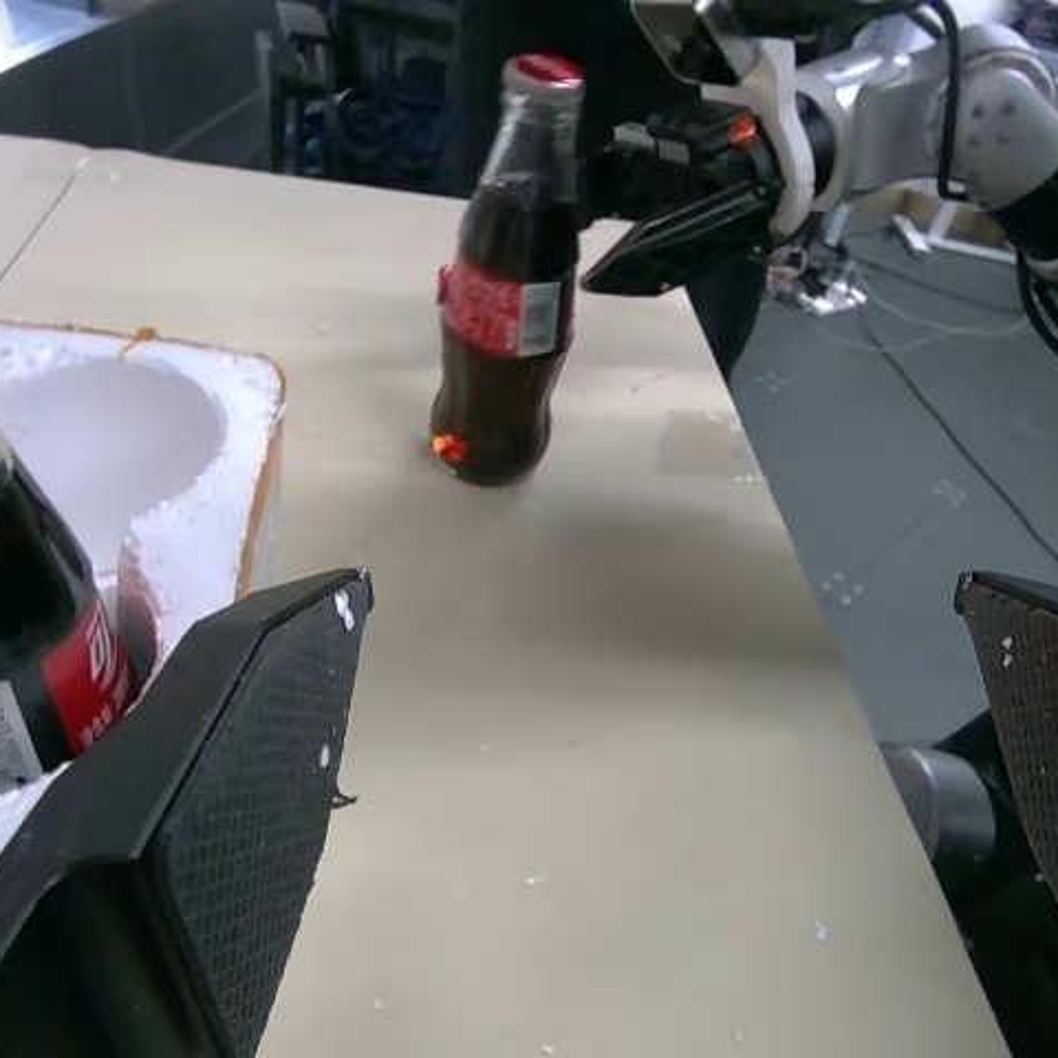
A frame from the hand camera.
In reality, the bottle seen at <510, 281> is 5 cm wide.
